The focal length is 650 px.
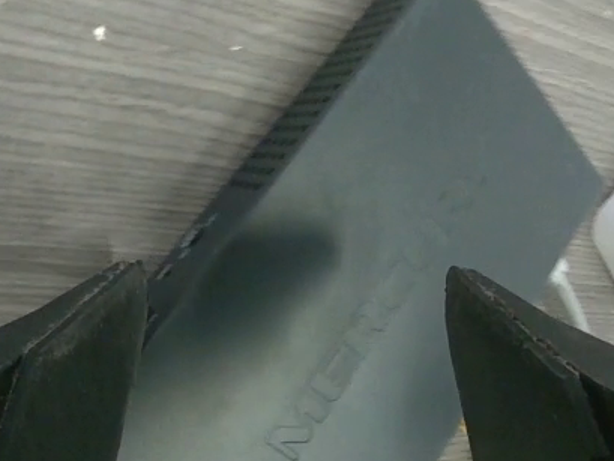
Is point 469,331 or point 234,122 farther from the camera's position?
point 234,122

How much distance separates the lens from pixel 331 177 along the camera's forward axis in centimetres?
16.9

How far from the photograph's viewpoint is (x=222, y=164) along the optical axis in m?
0.178

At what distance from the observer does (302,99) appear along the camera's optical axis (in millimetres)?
181

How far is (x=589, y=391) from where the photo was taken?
7.8cm

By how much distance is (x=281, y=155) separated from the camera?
6.57 inches

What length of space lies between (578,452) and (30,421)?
0.072 m

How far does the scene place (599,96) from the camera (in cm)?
25.3

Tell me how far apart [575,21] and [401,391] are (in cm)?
15.5

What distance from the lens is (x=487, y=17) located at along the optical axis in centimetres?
18.5

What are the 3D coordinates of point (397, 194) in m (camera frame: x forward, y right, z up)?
(0.179, 0.025, 0.010)

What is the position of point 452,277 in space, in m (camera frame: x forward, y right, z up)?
(0.145, 0.032, -0.010)

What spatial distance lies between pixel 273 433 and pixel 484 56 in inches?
4.76

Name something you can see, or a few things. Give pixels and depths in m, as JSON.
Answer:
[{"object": "switch", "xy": [373, 244], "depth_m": 0.178}]

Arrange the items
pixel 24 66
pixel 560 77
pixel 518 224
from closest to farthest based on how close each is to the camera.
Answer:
pixel 24 66 → pixel 518 224 → pixel 560 77

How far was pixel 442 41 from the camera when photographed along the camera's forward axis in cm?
18.0

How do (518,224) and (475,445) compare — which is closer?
(475,445)

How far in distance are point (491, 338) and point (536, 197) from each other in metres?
0.103
